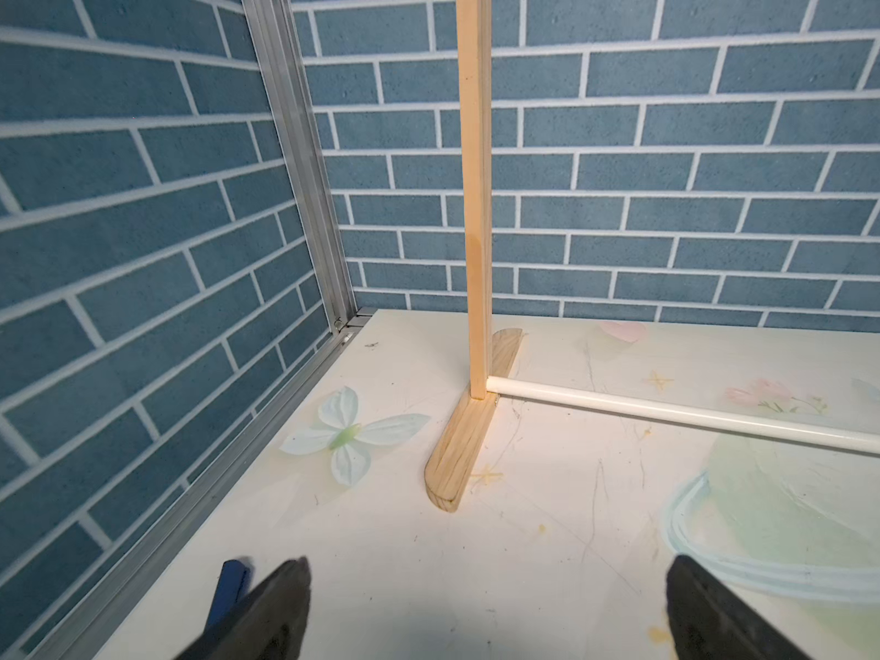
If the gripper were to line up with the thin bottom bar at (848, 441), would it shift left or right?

With respect to the fingers, the thin bottom bar at (848, 441) is located on the right.

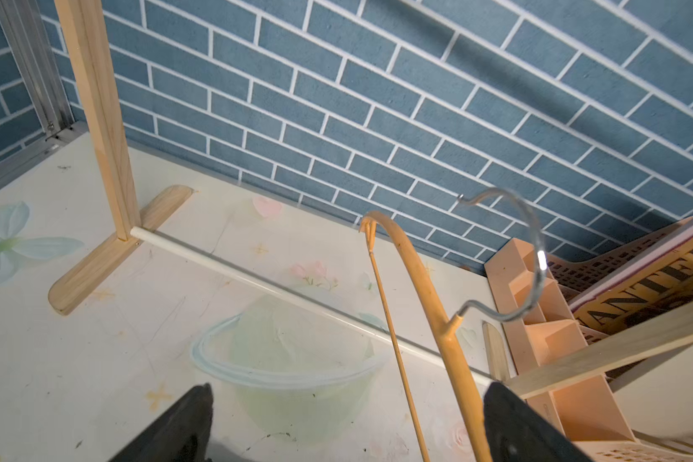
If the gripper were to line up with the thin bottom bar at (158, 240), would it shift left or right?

With respect to the fingers, the thin bottom bar at (158, 240) is located on the left.

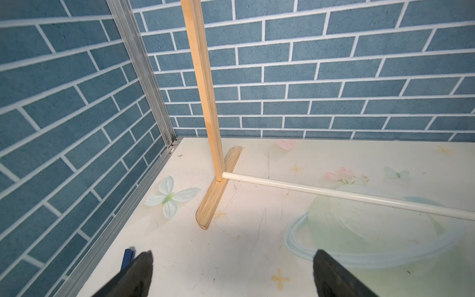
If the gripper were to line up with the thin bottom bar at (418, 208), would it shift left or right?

With respect to the fingers, the thin bottom bar at (418, 208) is located on the right.

